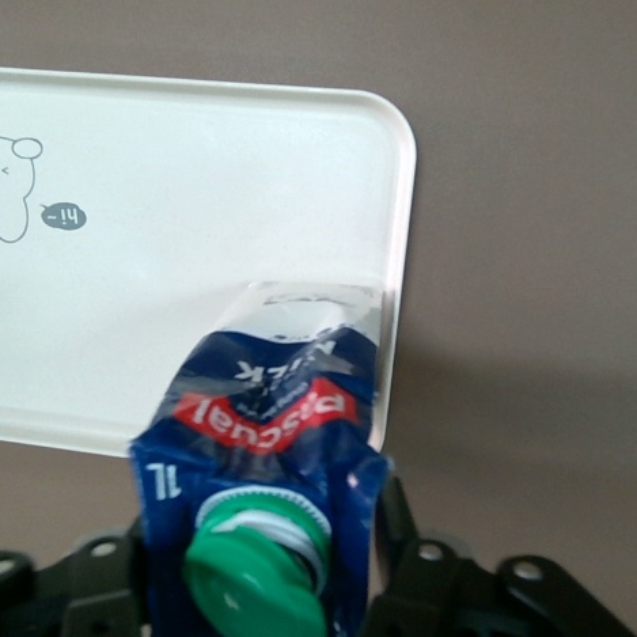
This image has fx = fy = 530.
Give the fingertip-relative position of the tray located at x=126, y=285, gripper frame. Answer in a sentence. -> The end effector reaches the tray with its fingertips after moving 10.2 cm left, 5.8 cm up and 15.6 cm forward.
I'm trying to aim at the milk — tell me the sideways and up/down shift. Answer in a sentence. -> The horizontal and vertical correction to target the milk is 0.4 cm left and 3.5 cm up.
Euclidean distance, fingertips → the green cap? Answer in a sentence. -> The distance separating the green cap from the fingertips is 5.7 cm.
